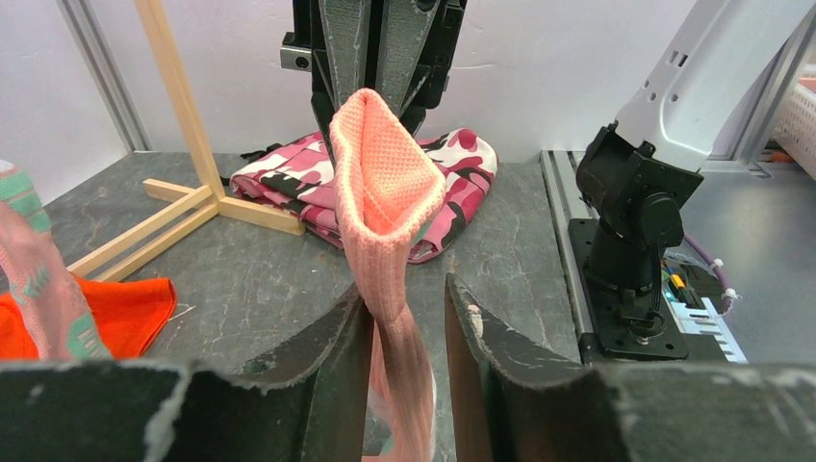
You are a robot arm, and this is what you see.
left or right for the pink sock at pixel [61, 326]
left

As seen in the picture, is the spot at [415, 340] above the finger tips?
no

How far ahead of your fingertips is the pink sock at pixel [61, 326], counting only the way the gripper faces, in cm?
3.8 cm

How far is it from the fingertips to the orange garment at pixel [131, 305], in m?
0.361 m

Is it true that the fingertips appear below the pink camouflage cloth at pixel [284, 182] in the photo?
yes

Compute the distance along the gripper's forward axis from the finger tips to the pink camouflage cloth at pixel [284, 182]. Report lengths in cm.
29.6 cm

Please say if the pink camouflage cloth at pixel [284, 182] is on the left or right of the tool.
left

